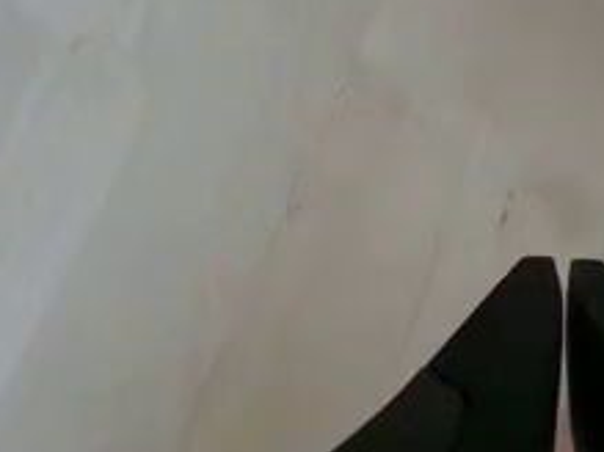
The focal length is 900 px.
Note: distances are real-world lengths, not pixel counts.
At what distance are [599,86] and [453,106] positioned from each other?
51 mm

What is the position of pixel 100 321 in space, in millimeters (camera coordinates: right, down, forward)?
(-53, 25, 260)

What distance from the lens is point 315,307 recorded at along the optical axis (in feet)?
0.867

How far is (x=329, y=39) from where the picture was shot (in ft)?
0.900

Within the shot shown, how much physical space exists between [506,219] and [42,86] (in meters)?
0.140

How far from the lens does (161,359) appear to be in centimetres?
26.0

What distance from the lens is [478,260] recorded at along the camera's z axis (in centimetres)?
26.9

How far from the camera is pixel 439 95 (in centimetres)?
27.5

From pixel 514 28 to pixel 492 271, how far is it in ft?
0.260

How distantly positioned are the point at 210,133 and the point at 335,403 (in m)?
0.086

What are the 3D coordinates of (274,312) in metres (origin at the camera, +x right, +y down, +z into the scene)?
(-0.007, 0.024, 0.263)

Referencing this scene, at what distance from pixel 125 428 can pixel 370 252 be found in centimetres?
8.1

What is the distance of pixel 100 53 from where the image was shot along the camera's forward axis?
269 mm

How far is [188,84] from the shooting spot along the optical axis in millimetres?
270

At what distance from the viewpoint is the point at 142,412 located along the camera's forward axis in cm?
25.8

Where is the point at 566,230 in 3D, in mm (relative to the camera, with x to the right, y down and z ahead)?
(83, 2, 272)

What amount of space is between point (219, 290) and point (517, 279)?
0.573 feet

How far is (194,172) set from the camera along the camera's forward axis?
10.51 inches
